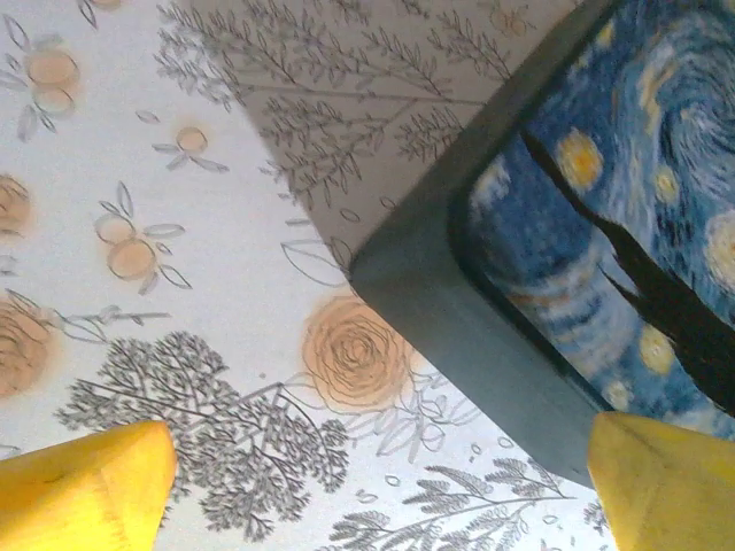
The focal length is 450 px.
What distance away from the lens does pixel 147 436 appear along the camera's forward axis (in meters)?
0.086

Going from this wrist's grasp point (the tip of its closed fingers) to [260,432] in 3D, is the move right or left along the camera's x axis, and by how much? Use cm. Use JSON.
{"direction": "left", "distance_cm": 3.7}

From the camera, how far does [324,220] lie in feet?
0.514

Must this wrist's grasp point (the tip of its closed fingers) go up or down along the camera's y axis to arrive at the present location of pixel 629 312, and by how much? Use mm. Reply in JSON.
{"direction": "up", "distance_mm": 26}

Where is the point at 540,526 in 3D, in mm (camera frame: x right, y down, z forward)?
(66, 98, 173)

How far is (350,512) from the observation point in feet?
0.488

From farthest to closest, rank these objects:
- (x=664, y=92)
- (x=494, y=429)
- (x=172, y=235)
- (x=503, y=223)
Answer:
(x=494, y=429)
(x=172, y=235)
(x=664, y=92)
(x=503, y=223)

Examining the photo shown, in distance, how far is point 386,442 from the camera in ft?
0.511

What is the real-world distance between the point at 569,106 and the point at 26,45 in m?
0.153

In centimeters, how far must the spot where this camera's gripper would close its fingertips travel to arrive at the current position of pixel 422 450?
7.4

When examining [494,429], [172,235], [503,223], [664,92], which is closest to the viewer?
[503,223]

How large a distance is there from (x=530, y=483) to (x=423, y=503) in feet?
0.153

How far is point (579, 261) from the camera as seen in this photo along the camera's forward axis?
9.7cm

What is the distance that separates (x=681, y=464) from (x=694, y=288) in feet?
0.190

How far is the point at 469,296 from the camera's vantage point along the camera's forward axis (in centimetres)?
9.5

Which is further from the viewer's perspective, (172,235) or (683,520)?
(172,235)

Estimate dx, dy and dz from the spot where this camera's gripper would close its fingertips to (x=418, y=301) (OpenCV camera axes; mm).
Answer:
(11, -28, 25)

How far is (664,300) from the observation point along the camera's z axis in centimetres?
10.5

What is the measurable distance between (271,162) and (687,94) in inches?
4.82

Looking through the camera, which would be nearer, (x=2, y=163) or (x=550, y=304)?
(x=550, y=304)

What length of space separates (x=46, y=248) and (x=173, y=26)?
0.269 ft

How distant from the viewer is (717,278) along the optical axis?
11.2 centimetres

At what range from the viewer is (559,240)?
0.095 meters

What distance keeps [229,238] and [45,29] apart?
0.082 m

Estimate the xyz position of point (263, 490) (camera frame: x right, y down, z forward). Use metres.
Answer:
(-0.034, 0.068, 0.140)

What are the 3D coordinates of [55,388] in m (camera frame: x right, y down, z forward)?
(-0.089, 0.032, 0.124)

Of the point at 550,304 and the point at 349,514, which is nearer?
the point at 550,304
